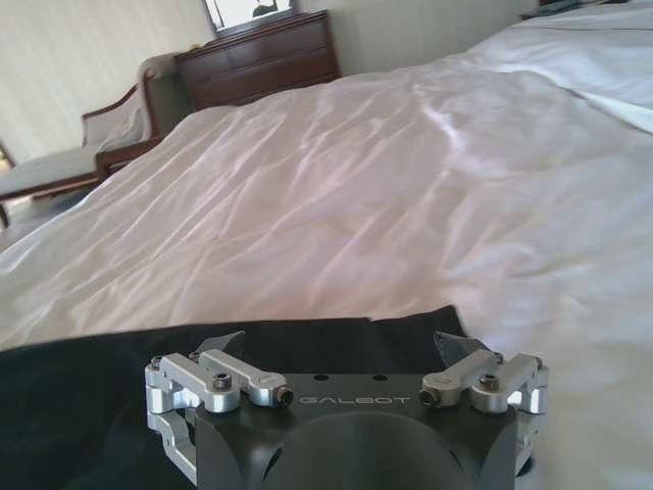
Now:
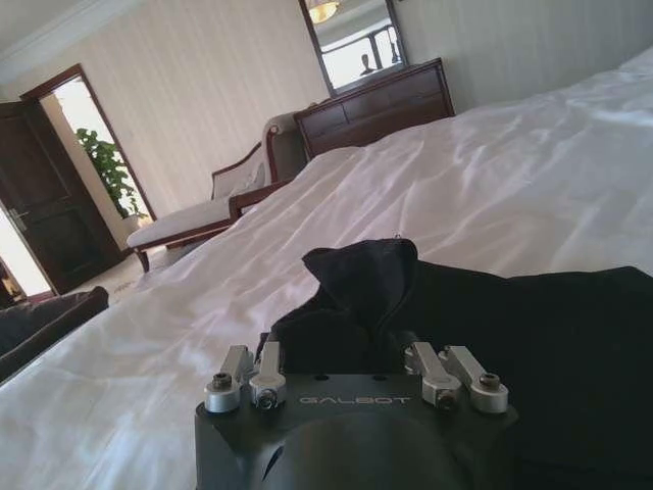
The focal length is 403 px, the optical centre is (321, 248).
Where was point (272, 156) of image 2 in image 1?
[151, 102]
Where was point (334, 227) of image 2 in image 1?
[177, 213]
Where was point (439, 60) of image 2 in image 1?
[324, 13]
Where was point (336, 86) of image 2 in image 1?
[220, 27]
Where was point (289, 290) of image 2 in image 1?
[113, 287]
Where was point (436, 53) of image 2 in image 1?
[324, 3]
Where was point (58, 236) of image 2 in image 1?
out of view
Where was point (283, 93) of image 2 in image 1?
[162, 29]
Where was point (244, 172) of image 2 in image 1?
[119, 116]
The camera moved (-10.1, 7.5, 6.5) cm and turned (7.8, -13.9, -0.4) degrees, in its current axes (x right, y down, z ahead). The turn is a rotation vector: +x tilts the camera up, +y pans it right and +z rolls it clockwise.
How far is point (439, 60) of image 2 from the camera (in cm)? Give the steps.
Same point in image 1: (324, 13)
Lens distortion: small
Without the rotation = (324, 13) rotated by (-7.8, 13.9, 0.4) degrees = (422, 76)
Parallax in x = 422 - 439 = -17 px
Pixels from centre = 422 - 321 = 101 px
Depth = (focal length * move right - pixels from centre * move ahead) / parallax = (403 * (-10.1) - 101 * 6.5) / (-17) = (-4070.3 - 656.5) / (-17) = -4726.8 / (-17) = 278.0 cm
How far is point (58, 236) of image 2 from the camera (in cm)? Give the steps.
Same point in image 1: out of view, so can't triangulate
Depth by eye ~ 418.9 cm
